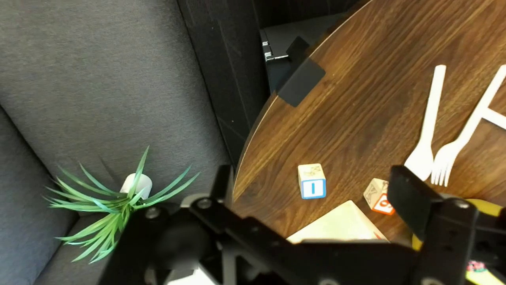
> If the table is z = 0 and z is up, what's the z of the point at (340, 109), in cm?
around 0.0 centimeters
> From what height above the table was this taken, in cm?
around 30.3 centimeters
